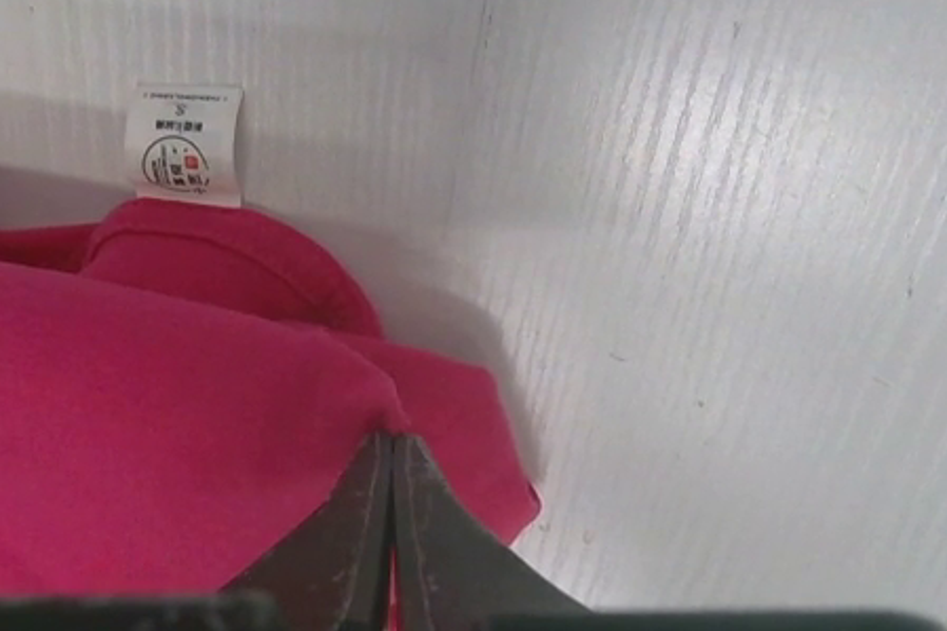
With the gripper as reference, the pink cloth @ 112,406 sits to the left.
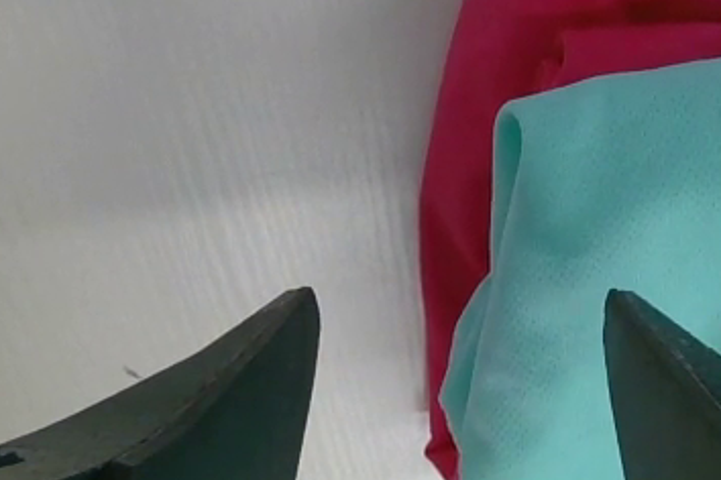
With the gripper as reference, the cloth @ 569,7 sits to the right.
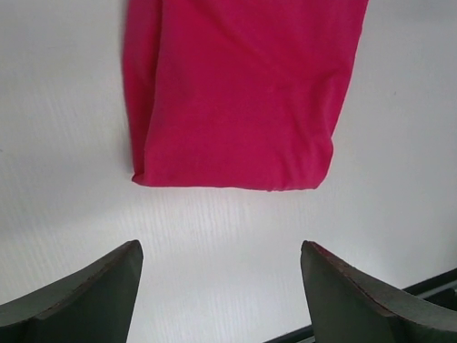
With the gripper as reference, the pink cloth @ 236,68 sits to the right.
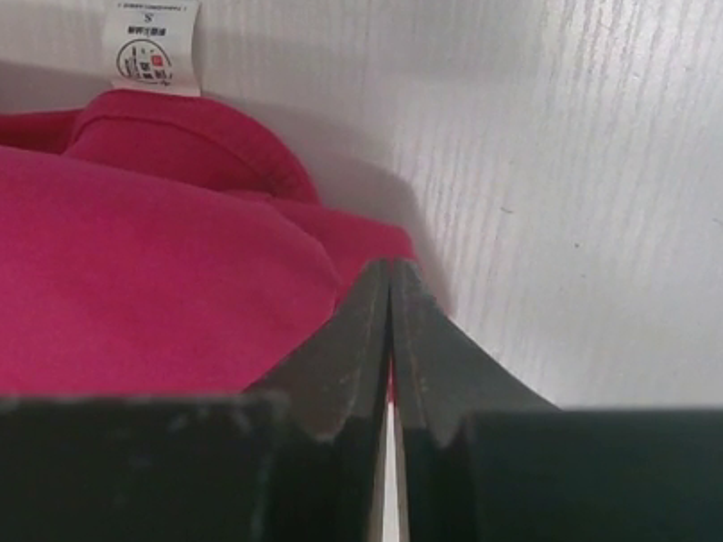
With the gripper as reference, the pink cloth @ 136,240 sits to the left.
